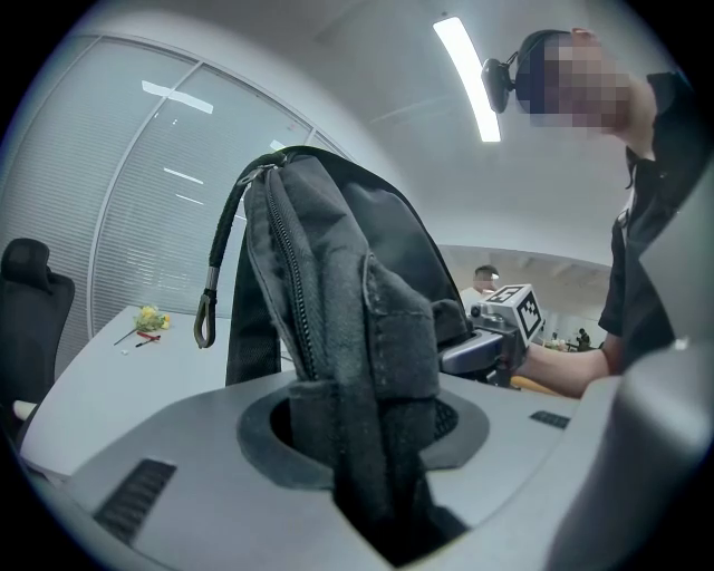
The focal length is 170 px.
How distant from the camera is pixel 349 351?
6.8 cm

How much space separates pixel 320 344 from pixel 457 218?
2942 millimetres

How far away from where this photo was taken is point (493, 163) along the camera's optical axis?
179.8 centimetres

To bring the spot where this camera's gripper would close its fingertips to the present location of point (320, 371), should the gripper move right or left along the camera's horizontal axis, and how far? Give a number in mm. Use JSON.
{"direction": "left", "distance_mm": 24}

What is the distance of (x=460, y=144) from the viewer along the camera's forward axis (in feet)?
5.623

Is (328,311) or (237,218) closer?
(328,311)

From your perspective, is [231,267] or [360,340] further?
[231,267]

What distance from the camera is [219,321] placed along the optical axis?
0.900m

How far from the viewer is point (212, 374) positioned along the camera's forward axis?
0.557 metres

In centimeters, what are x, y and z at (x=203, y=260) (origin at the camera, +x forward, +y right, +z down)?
(81.7, -94.9, -15.0)

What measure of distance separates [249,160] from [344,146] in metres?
0.941

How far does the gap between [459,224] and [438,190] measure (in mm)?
775

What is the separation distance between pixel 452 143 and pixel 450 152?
161 millimetres

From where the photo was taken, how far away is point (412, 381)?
6.3cm

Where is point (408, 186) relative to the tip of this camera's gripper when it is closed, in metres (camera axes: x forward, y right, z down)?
(2.206, 0.772, -1.561)

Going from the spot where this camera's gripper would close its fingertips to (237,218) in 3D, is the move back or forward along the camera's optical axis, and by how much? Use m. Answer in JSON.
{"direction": "forward", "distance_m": 0.811}

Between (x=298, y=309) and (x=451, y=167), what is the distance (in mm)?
3193

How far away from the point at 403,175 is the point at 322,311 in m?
2.730

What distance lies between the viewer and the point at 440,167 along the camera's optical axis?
2.208m

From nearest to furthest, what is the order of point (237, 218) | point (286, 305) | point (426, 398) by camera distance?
1. point (426, 398)
2. point (286, 305)
3. point (237, 218)

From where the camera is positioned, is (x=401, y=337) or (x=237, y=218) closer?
(x=401, y=337)

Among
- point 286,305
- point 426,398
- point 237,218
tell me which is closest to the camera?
point 426,398

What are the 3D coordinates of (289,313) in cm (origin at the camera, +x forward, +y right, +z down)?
(8.0, -3.4, 1.5)

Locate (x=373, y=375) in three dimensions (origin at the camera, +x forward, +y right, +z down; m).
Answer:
(0.066, 0.006, 0.038)

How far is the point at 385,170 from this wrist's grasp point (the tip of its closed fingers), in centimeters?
234.9

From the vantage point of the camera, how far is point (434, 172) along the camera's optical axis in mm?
2335

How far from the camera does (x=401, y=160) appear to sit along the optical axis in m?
2.082
